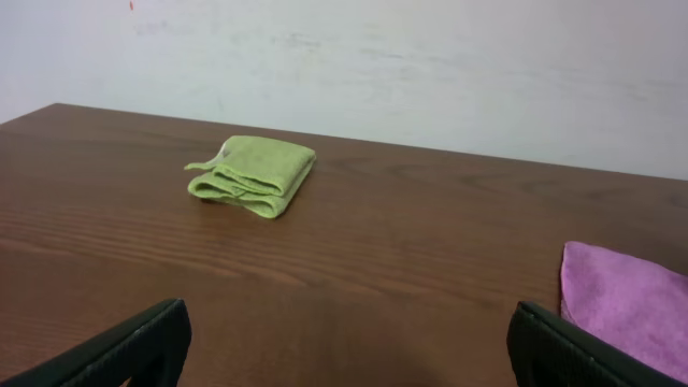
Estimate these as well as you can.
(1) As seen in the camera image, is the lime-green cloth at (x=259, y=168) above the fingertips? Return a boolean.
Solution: True
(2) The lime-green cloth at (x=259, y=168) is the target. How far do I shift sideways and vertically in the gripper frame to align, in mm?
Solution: left: 106, down: 85
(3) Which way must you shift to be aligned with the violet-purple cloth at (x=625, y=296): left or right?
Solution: right
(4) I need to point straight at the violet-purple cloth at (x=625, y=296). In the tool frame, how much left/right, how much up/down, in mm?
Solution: right: 281, down: 174
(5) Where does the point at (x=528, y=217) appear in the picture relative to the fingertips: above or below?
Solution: Above
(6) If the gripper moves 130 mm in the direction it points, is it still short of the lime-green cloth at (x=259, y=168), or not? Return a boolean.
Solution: True
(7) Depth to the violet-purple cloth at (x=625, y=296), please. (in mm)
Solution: 349
